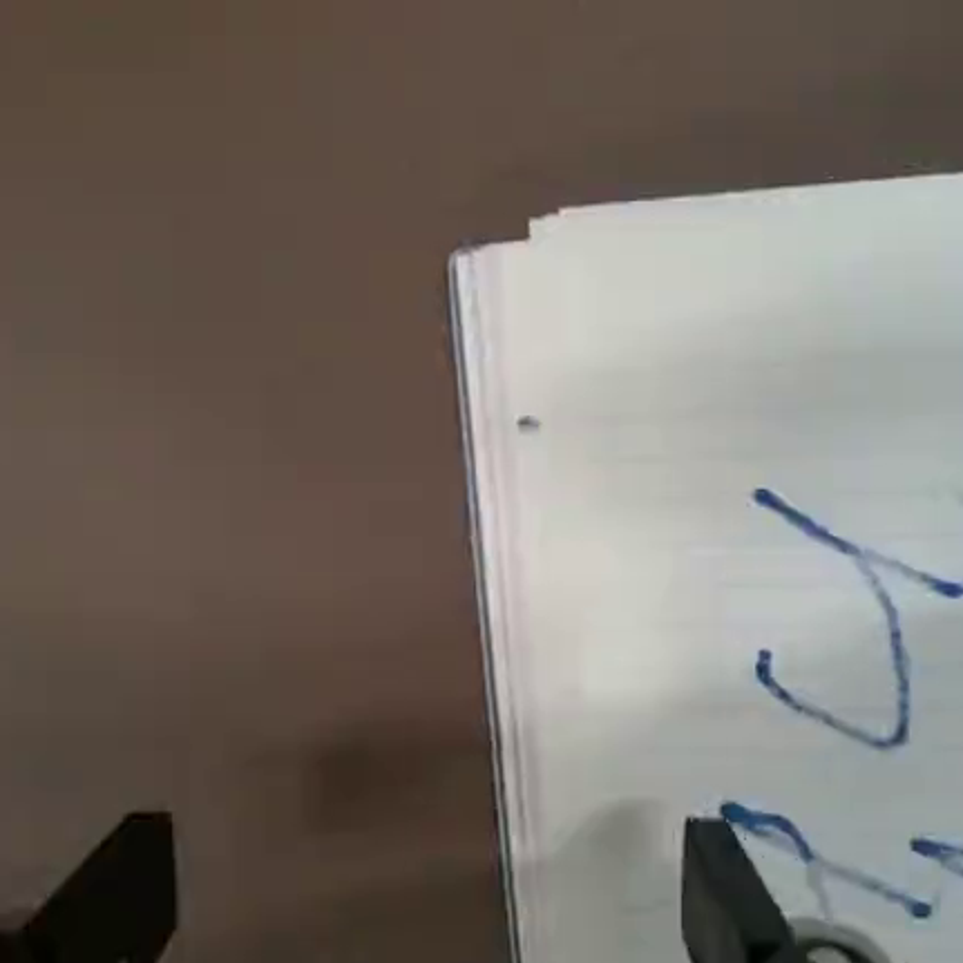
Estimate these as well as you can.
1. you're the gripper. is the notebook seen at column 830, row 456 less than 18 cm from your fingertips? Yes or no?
yes
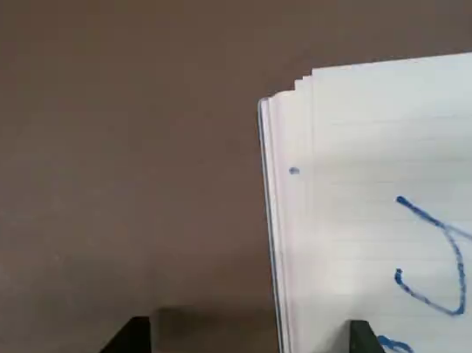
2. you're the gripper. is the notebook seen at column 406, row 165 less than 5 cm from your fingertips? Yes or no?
no
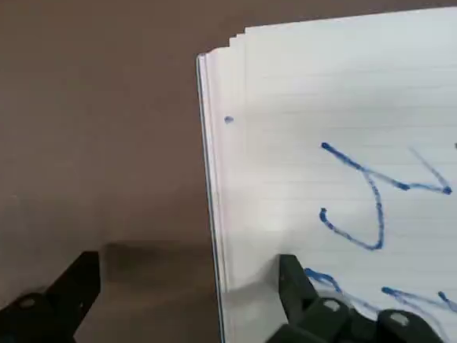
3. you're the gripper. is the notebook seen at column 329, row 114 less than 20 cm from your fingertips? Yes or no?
yes
